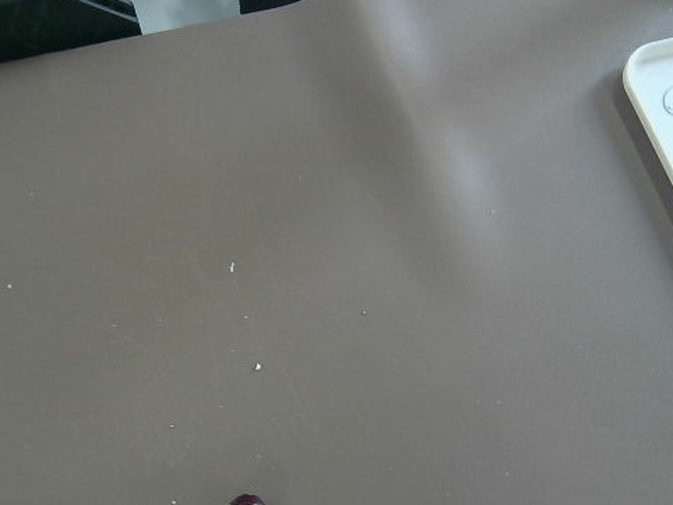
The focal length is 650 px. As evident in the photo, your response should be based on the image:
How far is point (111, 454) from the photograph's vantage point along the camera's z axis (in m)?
0.398

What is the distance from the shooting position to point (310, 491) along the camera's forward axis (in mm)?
399

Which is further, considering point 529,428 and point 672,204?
point 672,204

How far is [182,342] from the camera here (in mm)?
425

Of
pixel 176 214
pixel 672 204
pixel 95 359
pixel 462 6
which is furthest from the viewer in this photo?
pixel 462 6

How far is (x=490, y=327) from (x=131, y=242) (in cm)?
25.3

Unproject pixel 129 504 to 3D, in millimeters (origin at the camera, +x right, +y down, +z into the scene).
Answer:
(-126, 154, 388)

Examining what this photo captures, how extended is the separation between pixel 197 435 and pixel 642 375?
300 millimetres

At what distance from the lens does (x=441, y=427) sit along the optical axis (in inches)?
16.52

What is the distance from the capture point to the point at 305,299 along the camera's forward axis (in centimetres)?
44.2

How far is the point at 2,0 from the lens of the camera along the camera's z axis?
449mm

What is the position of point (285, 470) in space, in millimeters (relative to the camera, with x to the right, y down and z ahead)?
(-32, 137, 402)

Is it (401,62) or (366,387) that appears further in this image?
(401,62)

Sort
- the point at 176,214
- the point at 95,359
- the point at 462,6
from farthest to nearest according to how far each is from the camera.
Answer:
the point at 462,6 > the point at 176,214 > the point at 95,359

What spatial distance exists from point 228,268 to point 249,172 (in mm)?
74

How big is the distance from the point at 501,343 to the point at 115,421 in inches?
10.20

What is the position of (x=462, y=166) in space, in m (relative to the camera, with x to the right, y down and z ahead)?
(0.094, -0.063, 0.486)

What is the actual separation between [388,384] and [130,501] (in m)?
0.177

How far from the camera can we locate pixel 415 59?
51.4 cm

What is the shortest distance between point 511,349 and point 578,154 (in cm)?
16.4

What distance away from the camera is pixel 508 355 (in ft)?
1.443

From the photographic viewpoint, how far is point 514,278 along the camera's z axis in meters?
0.459

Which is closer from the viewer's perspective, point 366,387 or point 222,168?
point 366,387
